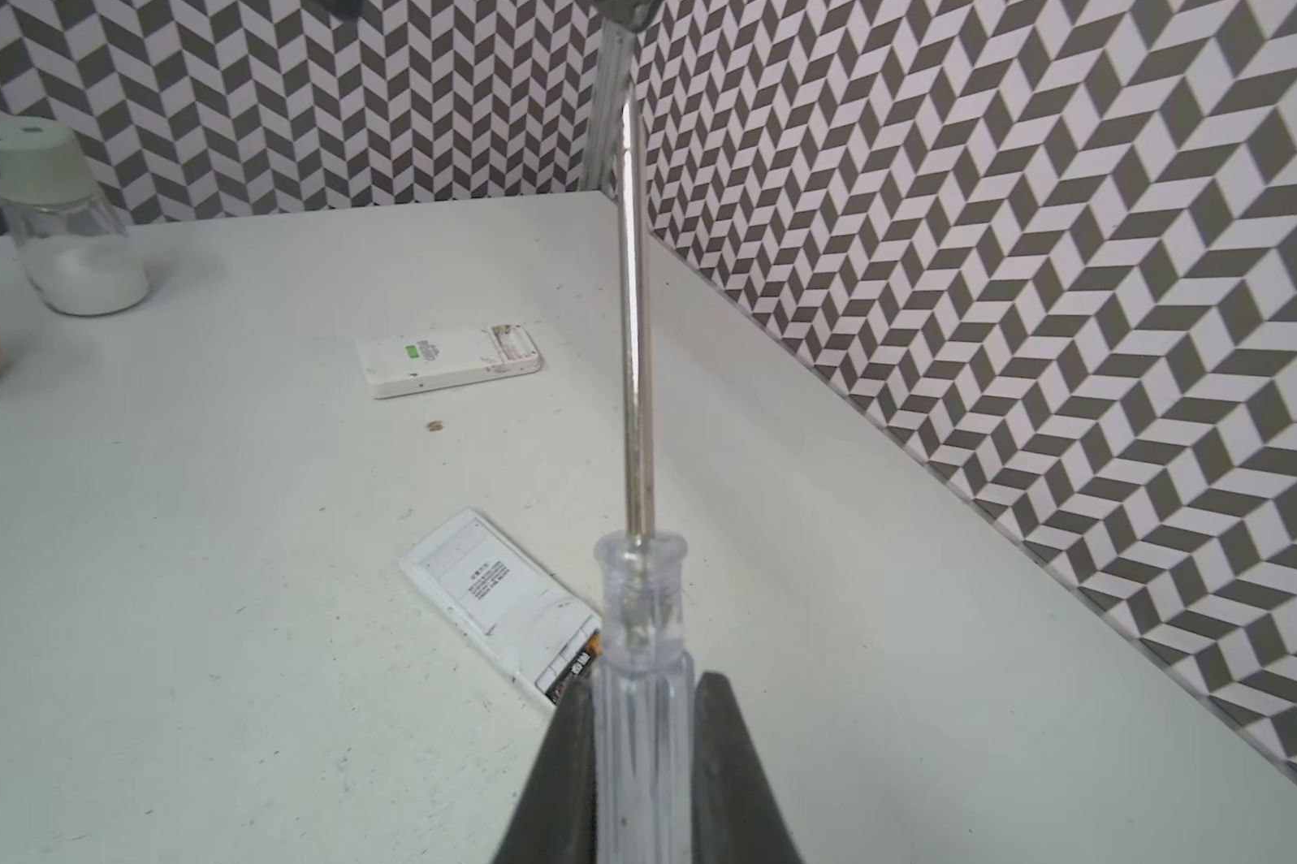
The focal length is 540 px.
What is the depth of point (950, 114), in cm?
44.4
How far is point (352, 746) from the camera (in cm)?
25.6
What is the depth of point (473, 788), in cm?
25.5
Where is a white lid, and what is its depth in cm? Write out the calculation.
Location: (28, 149)
Edge pixels: (23, 117), (45, 205)
Span in the image = √((45 − 23)² + (205 − 117)²) = 91 px
Physical span ≈ 5.9 cm
Depth = focal length × physical span ÷ span in the image = 540 × 5.9 ÷ 91 = 35.0 cm
